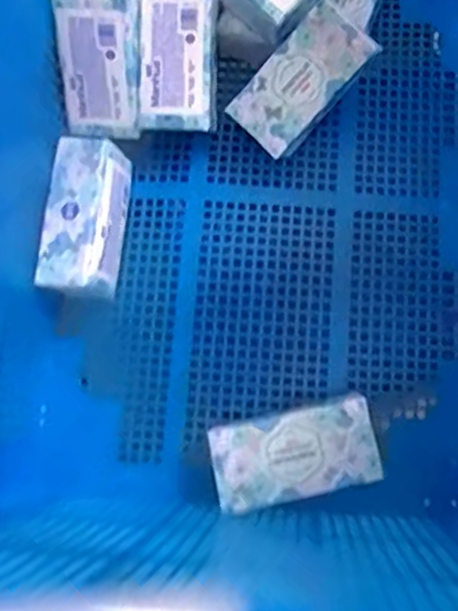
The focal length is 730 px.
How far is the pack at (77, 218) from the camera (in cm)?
86.5
